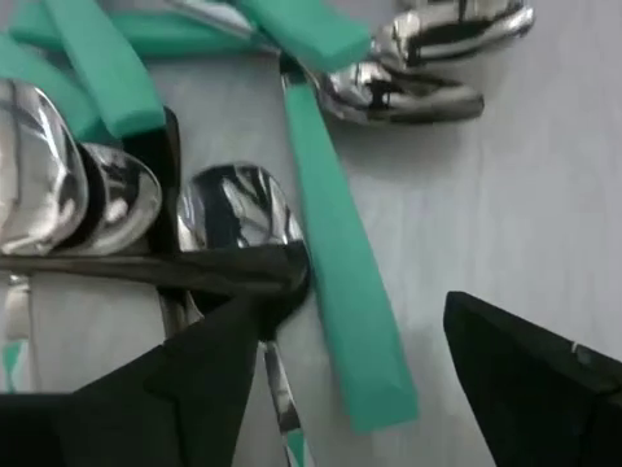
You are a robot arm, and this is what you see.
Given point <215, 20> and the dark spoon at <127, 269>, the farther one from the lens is point <215, 20>.
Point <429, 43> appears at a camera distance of 14.7 centimetres.
